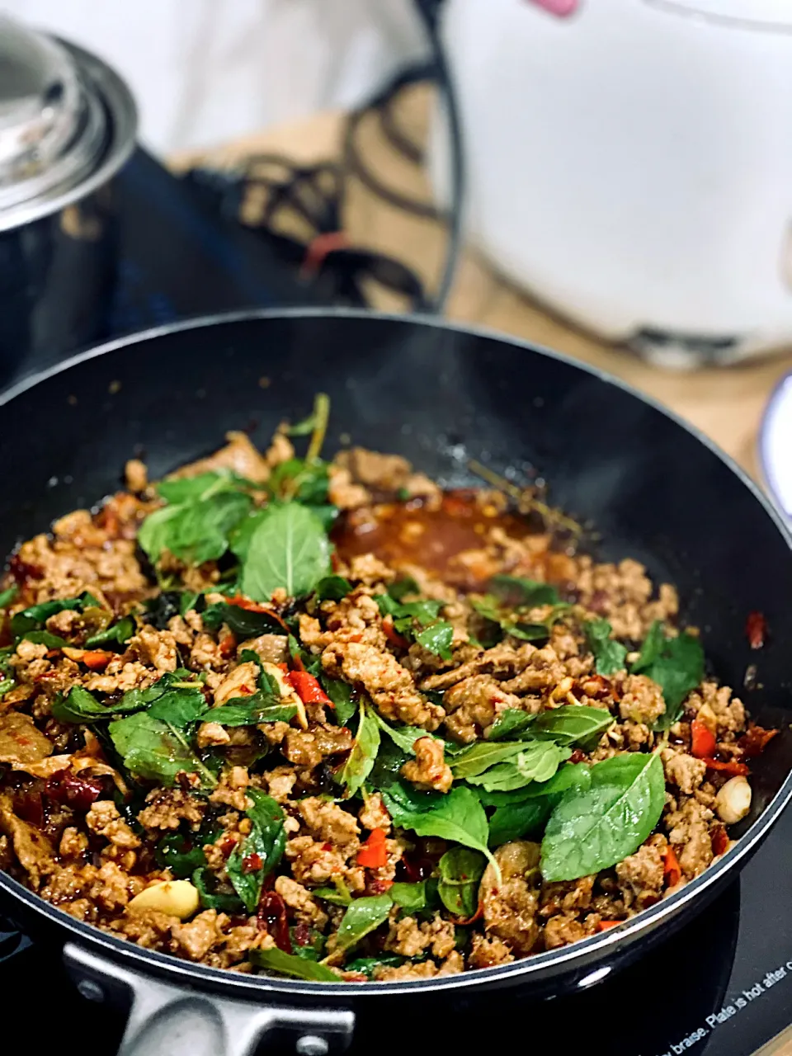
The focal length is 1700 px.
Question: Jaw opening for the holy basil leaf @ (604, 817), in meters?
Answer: 0.026 meters

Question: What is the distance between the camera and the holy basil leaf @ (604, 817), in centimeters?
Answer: 49.6 centimeters

